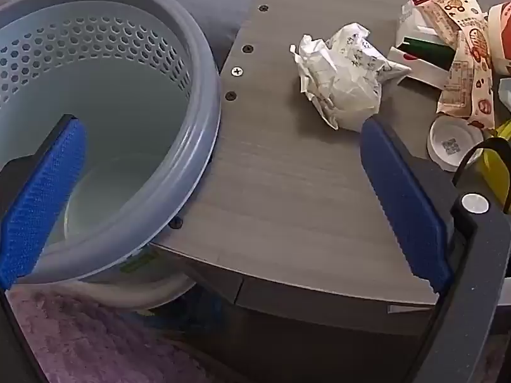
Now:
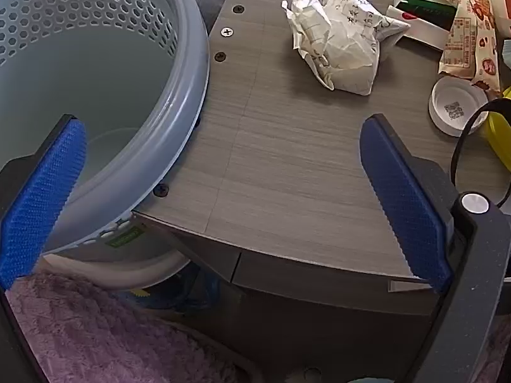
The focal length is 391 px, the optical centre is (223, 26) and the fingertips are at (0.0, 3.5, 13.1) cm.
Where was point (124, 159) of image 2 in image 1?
[145, 194]
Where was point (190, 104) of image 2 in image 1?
[204, 141]
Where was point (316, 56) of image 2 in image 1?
[322, 98]
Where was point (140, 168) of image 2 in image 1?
[159, 202]
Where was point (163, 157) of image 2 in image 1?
[179, 192]
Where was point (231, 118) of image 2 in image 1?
[241, 156]
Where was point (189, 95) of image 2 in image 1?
[204, 132]
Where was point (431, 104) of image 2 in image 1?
[429, 141]
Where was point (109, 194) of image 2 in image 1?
[130, 226]
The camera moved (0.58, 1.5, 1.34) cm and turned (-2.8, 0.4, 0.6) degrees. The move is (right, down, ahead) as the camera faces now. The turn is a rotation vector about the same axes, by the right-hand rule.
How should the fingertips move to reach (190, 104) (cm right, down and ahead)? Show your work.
In image 1: (204, 141)
Lens distortion: too large to triangulate
Depth by eye ≈ 20.9 cm
Right of the camera = (x - centre x) * depth / focal length = (190 - 223) * 20.9 / 391 = -1.8 cm
Down from the camera = (y - centre y) * depth / focal length = (104 - 26) * 20.9 / 391 = 4.2 cm
From the fingertips = (right, down, depth) - fingertips = (-1.8, 4.2, 20.9) - (0.0, 3.5, 13.1) = (-1.8, 0.7, 7.8) cm
Between the fingers? no
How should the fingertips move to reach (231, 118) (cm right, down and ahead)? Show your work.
In image 1: (241, 156)
Lens distortion: too large to triangulate
Depth by eye ≈ 22.6 cm
Right of the camera = (x - centre x) * depth / focal length = (231 - 223) * 22.6 / 391 = 0.5 cm
Down from the camera = (y - centre y) * depth / focal length = (118 - 26) * 22.6 / 391 = 5.3 cm
From the fingertips = (right, down, depth) - fingertips = (0.5, 5.3, 22.6) - (0.0, 3.5, 13.1) = (0.5, 1.8, 9.5) cm
Between the fingers? no
